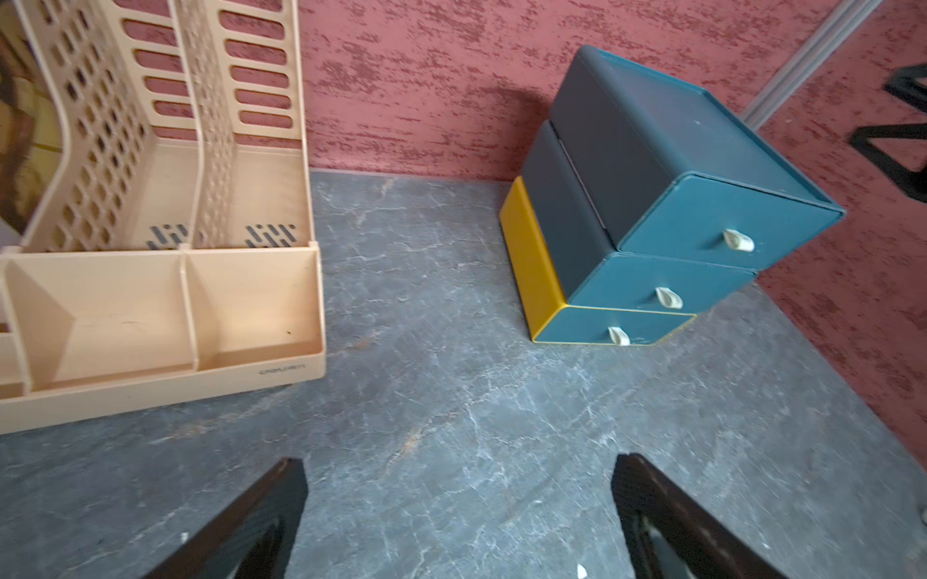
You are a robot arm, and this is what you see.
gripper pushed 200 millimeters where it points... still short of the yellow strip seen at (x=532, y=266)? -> Yes.
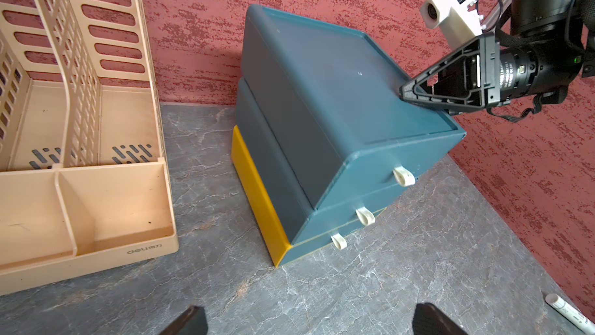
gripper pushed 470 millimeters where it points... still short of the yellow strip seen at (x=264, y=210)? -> No.
